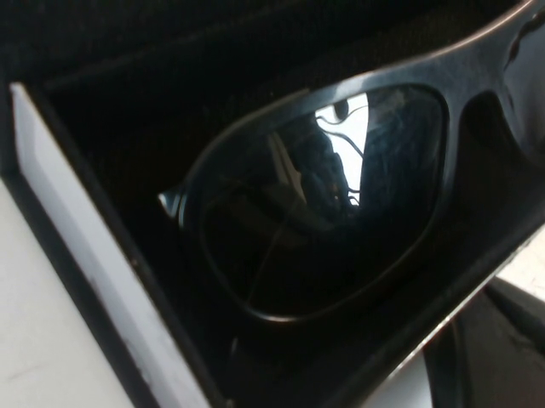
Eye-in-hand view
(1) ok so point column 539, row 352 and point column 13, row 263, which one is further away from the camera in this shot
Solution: point column 13, row 263
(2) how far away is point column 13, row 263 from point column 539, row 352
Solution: 10 cm
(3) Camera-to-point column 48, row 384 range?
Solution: 10 cm
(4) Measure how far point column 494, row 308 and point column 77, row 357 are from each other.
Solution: 8 cm
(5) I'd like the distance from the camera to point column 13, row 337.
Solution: 10 cm
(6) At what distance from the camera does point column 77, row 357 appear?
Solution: 10 cm
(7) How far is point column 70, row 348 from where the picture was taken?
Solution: 10 cm
